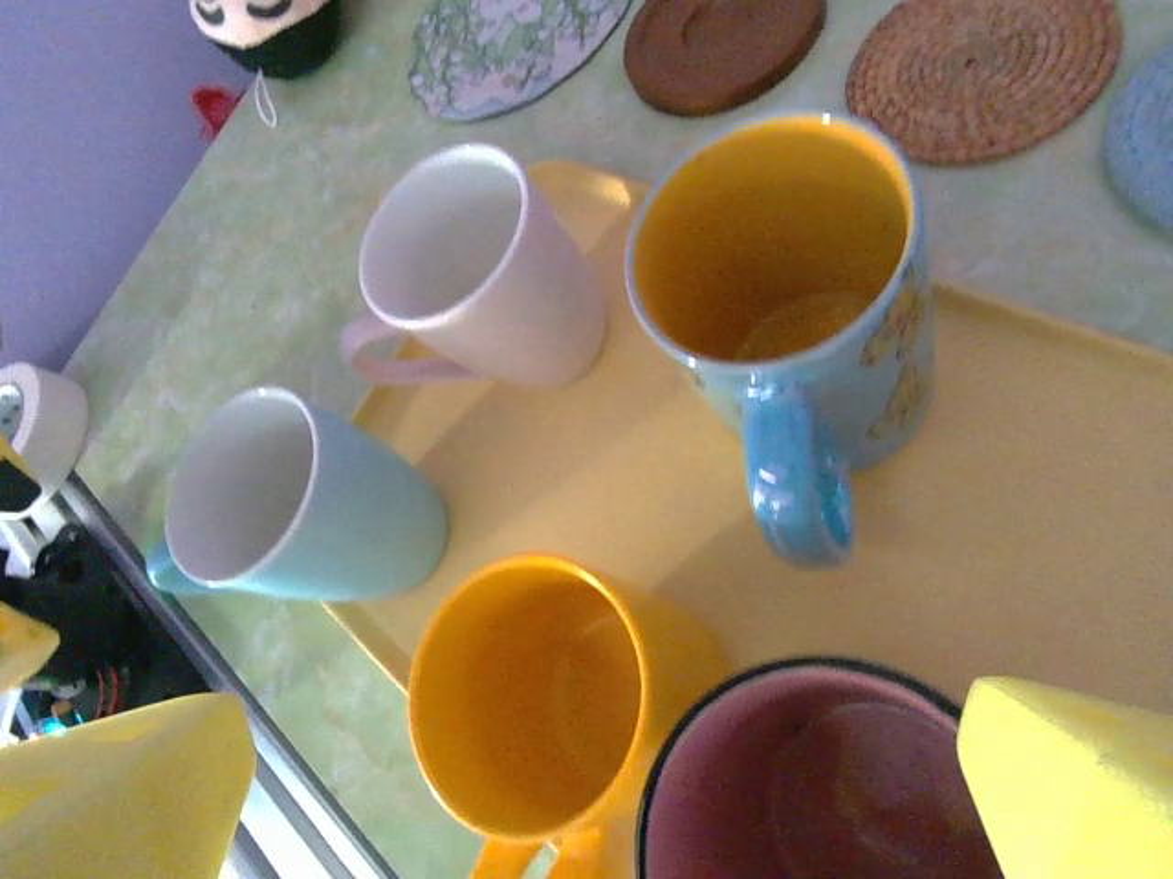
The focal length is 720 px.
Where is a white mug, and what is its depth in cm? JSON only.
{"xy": [470, 266], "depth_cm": 33.7}
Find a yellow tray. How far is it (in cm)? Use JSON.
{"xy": [1016, 544], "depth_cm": 25.0}
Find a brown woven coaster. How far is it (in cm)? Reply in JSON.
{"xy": [966, 81], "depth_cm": 31.4}
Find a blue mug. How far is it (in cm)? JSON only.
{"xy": [779, 255], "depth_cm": 27.6}
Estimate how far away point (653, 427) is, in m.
0.33
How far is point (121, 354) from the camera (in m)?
0.56
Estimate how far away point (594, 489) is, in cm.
33.2
